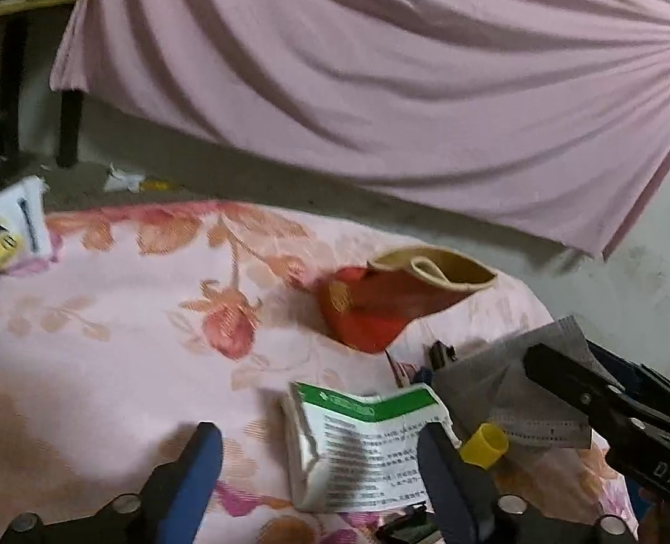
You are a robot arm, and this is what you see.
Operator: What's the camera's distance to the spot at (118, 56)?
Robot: The camera is 71.5 cm from the spot at (118, 56).
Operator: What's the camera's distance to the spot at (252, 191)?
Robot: The camera is 112.7 cm from the spot at (252, 191).
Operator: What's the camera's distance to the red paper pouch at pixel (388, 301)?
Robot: The camera is 15.6 cm from the red paper pouch at pixel (388, 301).
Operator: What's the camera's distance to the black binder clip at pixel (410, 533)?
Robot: The camera is 10.6 cm from the black binder clip at pixel (410, 533).
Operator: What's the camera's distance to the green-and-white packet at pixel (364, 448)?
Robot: The camera is 13.0 cm from the green-and-white packet at pixel (364, 448).
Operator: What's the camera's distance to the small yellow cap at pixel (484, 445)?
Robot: The camera is 13.0 cm from the small yellow cap at pixel (484, 445).
